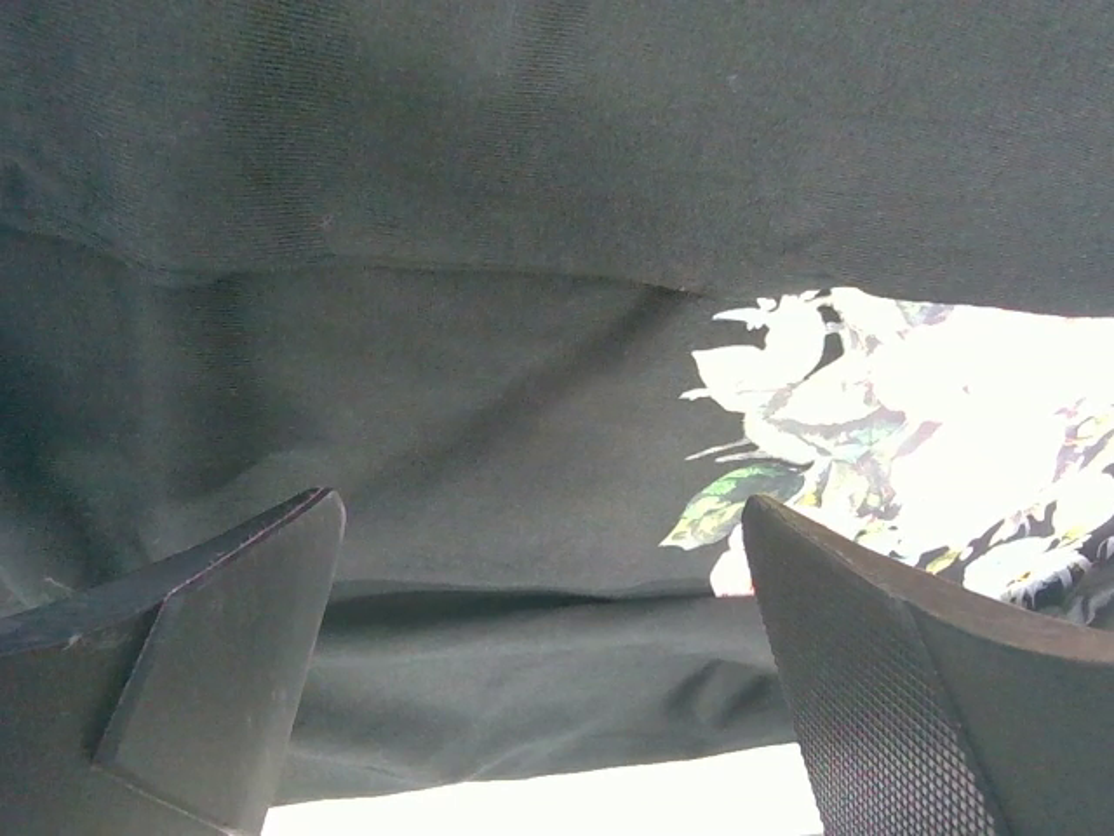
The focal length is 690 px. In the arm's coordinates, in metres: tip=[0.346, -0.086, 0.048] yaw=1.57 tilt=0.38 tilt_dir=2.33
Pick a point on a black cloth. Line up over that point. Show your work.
Black cloth: at (401, 253)
Going straight down, the gripper lands at: (506, 431)
Error right in the picture ≈ -0.020 m
Error up in the picture ≈ 0.052 m
Picture right, in the arm's axes = (cos(yaw), sin(yaw)) = (cos(1.57), sin(1.57)) = (0.001, 1.000)
Picture up, in the arm's axes = (-sin(yaw), cos(yaw)) = (-1.000, 0.001)
Move = error right × picture right + error up × picture up = -0.020 × (0.001, 1.000) + 0.052 × (-1.000, 0.001) = (-0.052, -0.020) m
New position = tip + move = (0.346, -0.086) + (-0.052, -0.020) = (0.294, -0.106) m
Length of the move = √((-0.052)² + (-0.020)²) = 0.056 m
Lined up already (within 0.02 m)? 0.056 ≥ 0.02, so no
